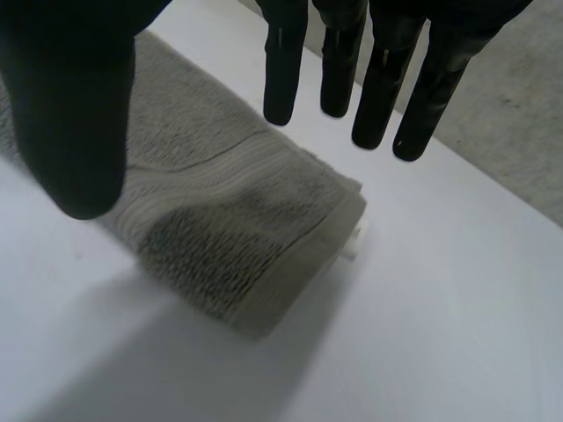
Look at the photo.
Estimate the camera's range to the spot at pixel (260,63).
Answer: The depth is 0.55 m.
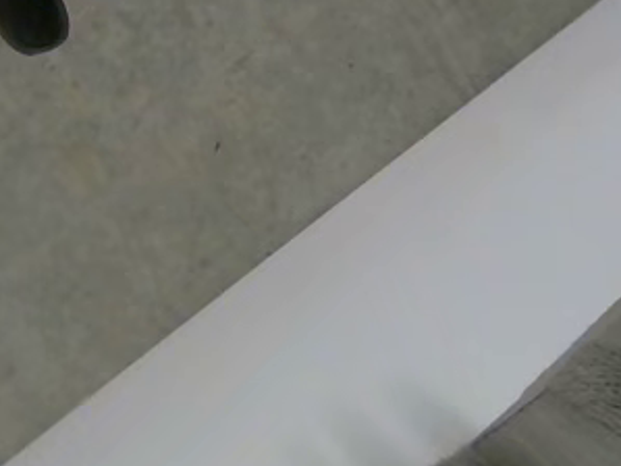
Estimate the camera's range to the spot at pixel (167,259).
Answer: The depth is 0.68 m.
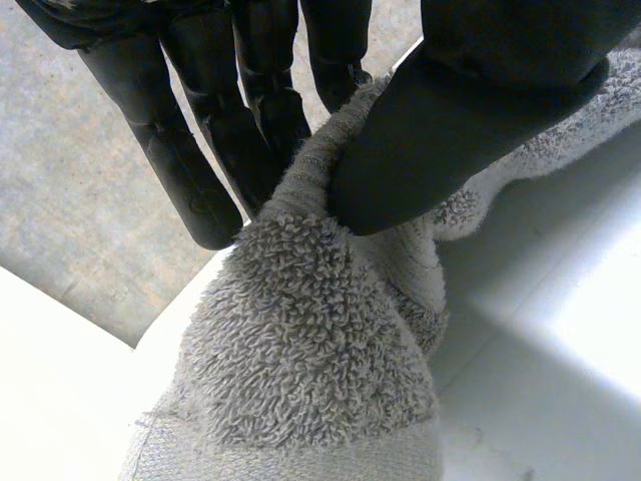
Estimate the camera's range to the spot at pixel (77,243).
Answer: The depth is 0.61 m.
